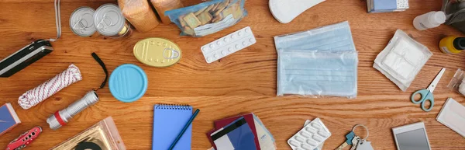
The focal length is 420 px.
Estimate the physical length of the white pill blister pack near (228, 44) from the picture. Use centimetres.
11.6 centimetres
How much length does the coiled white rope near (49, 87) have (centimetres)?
14.5 centimetres
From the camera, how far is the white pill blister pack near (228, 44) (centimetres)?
92.0 centimetres
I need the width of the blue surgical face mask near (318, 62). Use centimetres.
17.5 centimetres
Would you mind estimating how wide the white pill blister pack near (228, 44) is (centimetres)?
4.0 centimetres
